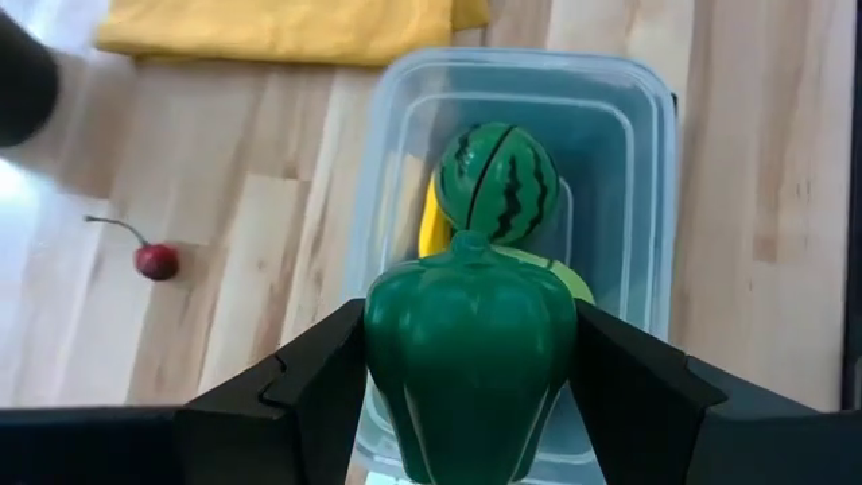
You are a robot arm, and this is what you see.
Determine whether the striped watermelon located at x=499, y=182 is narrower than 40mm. nope
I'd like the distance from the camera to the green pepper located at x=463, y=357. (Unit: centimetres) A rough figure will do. 8cm
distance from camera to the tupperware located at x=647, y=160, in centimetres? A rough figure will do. 18cm
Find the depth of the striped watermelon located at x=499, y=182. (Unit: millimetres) 196mm
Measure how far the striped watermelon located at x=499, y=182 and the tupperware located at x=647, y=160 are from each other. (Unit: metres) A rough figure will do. 0.06m
